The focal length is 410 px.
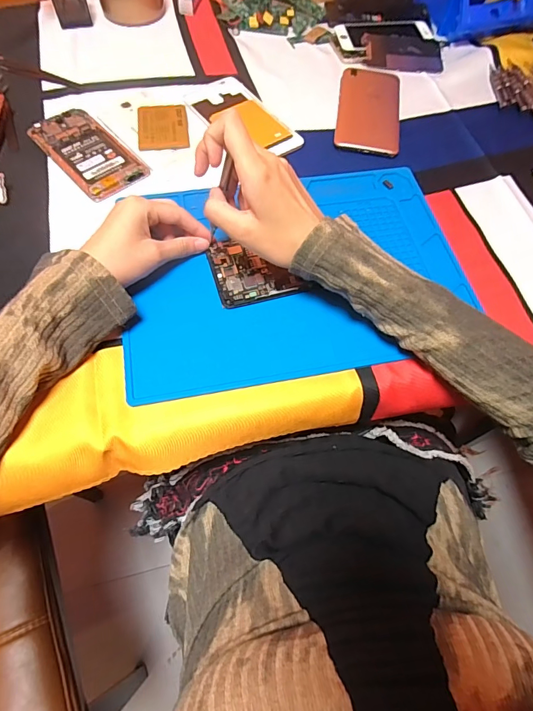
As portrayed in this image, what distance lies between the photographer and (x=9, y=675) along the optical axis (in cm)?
49.1

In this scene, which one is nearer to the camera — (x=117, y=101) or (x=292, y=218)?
(x=292, y=218)

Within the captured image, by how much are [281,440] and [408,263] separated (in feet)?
0.709

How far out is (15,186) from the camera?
422 millimetres

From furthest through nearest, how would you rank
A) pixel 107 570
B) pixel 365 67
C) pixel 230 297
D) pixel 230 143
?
pixel 107 570
pixel 365 67
pixel 230 297
pixel 230 143

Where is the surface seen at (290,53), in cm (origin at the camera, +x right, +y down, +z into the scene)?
(3.2, -41.1, 55.9)

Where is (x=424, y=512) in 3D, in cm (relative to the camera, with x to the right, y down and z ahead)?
(13.6, 13.4, 35.1)

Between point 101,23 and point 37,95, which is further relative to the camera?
point 101,23

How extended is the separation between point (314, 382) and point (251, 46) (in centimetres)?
49.8

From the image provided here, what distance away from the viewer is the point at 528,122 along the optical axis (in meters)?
0.507

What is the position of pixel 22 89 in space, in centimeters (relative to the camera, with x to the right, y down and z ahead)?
(-29.5, -32.1, 49.5)

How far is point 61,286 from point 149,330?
0.255 ft

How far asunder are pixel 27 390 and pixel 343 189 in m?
0.357

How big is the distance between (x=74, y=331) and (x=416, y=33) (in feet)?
2.064

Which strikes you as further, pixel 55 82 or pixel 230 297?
pixel 55 82

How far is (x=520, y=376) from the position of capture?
30.3 cm

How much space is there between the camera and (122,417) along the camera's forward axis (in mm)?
317

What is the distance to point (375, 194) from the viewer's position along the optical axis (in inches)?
17.32

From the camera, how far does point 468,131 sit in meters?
0.502

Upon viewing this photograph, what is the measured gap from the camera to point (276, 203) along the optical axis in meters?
0.304

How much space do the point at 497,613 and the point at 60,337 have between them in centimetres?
38.4

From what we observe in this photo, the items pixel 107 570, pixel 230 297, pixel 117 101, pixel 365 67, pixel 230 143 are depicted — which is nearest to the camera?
pixel 230 143

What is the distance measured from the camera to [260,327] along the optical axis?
1.226ft
